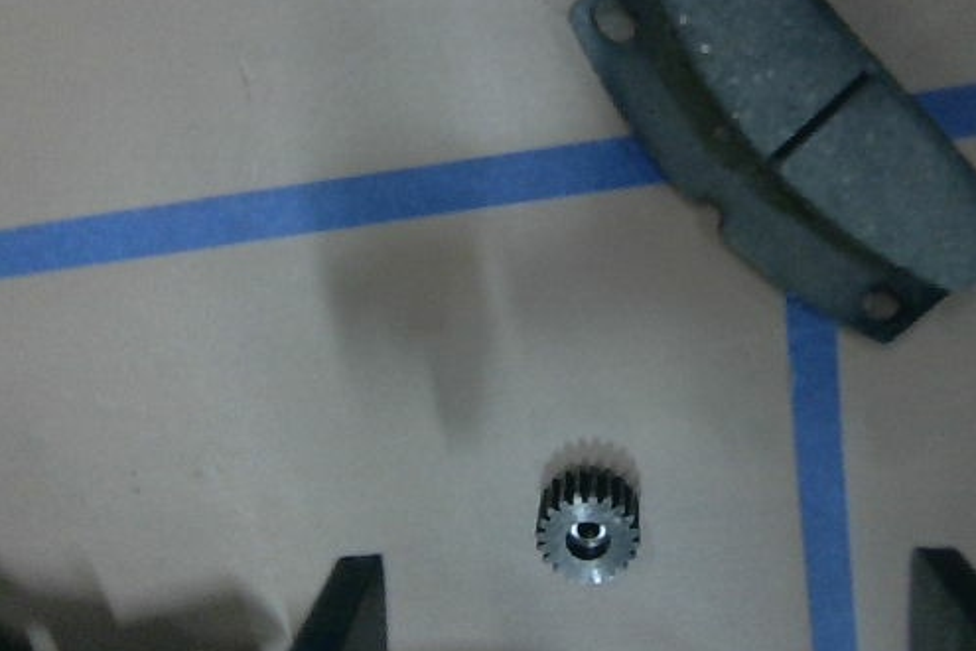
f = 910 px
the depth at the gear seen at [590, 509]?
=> about 0.188 meters
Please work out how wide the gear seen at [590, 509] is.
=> about 0.021 meters
